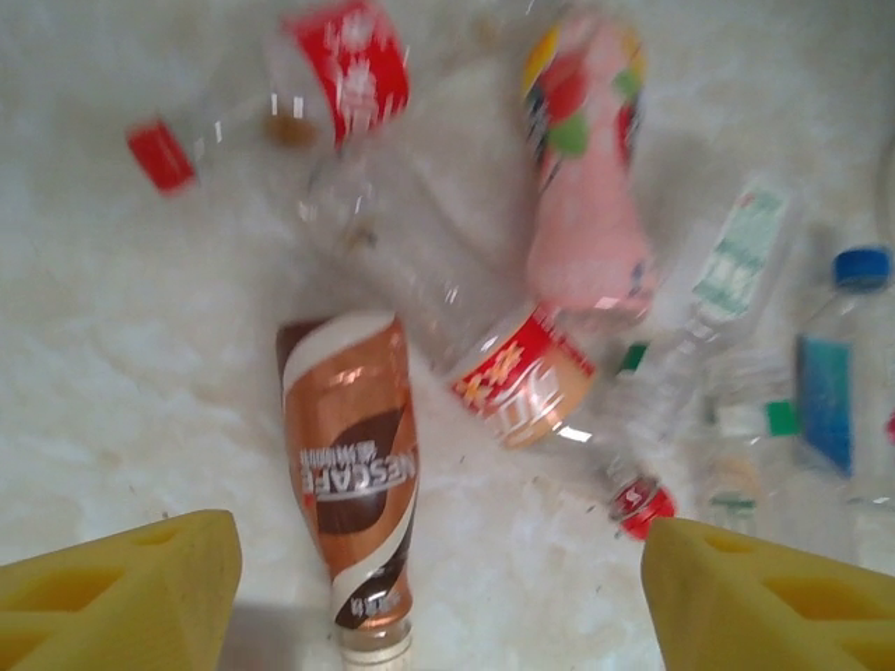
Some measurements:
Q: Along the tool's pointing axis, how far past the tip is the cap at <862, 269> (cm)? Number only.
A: 26.3
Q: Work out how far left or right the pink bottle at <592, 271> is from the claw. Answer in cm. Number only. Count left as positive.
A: -7.1
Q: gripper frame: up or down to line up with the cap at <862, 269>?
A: down
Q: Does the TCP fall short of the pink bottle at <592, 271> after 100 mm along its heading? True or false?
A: true
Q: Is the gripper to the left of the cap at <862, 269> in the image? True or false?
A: true
